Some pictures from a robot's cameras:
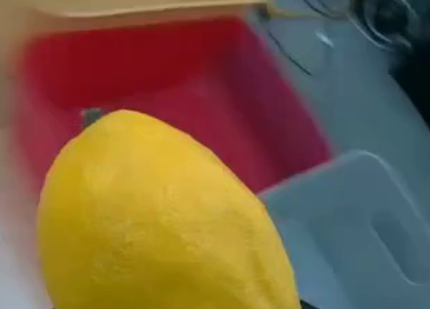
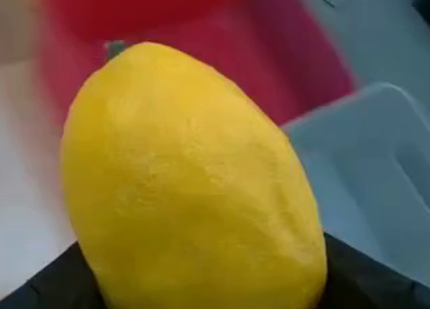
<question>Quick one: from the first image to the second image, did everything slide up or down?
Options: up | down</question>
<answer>up</answer>
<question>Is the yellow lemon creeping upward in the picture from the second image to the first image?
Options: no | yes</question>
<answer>no</answer>
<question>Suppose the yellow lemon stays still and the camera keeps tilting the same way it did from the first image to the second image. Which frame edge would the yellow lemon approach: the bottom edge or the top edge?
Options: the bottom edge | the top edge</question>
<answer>the top edge</answer>
